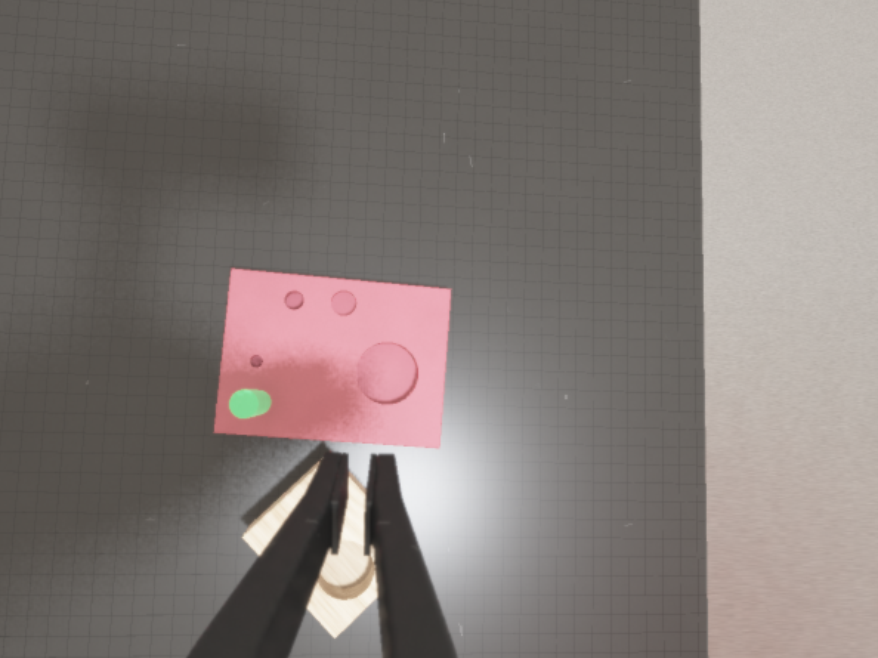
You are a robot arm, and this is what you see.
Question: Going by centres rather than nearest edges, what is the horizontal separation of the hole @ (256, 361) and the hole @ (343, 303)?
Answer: About 5.0 centimetres.

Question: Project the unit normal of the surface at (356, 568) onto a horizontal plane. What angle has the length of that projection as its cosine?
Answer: About 90°.

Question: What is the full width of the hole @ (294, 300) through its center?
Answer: About 0.9 centimetres.

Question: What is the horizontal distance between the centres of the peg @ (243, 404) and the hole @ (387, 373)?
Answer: About 6.3 centimetres.

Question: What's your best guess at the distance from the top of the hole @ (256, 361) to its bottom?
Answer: About 0.6 centimetres.

